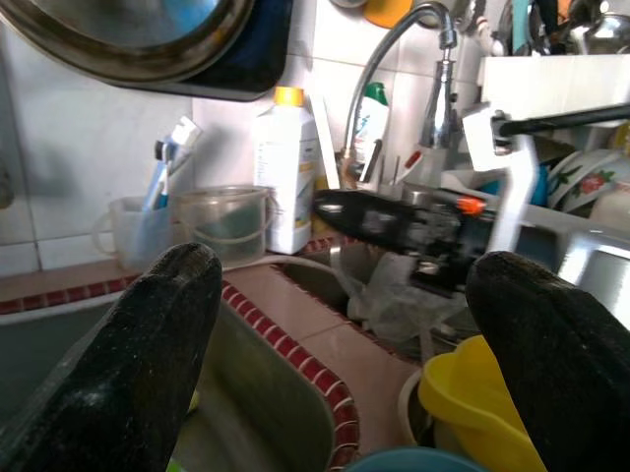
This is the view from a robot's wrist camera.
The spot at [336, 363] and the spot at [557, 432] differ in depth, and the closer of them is the spot at [557, 432].
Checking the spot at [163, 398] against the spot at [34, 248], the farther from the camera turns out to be the spot at [34, 248].
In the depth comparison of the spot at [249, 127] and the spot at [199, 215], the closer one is the spot at [199, 215].
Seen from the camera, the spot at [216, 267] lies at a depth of 9.9 cm.
